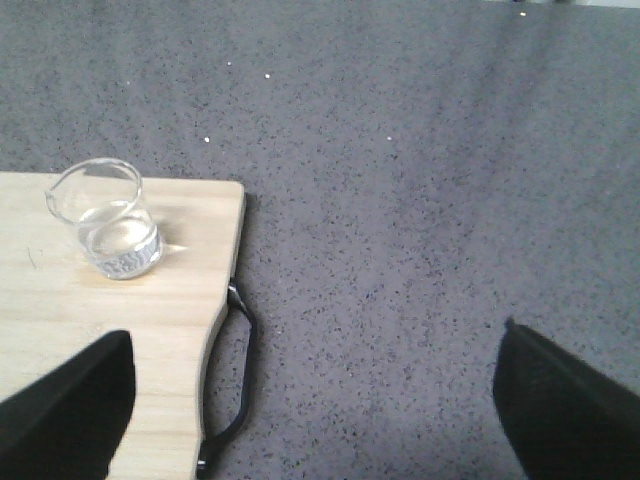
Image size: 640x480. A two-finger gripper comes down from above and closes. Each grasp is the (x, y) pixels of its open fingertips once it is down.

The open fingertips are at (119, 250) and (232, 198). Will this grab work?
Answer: No

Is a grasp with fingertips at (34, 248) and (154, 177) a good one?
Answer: Yes

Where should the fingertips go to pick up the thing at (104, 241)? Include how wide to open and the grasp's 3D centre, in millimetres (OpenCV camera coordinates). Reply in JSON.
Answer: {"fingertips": [[49, 250], [170, 199]], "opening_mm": 71, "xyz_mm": [-124, -3, 289]}

